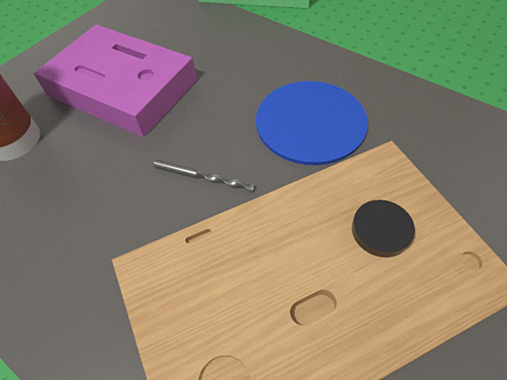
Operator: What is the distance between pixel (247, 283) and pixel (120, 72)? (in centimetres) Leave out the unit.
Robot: 21.0
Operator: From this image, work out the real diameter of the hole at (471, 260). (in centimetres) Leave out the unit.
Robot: 1.2
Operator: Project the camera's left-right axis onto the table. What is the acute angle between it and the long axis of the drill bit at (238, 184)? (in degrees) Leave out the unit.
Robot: 18
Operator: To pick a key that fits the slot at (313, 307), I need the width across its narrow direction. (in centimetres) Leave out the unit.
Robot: 1.4
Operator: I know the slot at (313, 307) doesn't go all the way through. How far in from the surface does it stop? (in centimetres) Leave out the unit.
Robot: 0.9
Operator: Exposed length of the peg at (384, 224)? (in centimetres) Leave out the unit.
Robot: 0.8
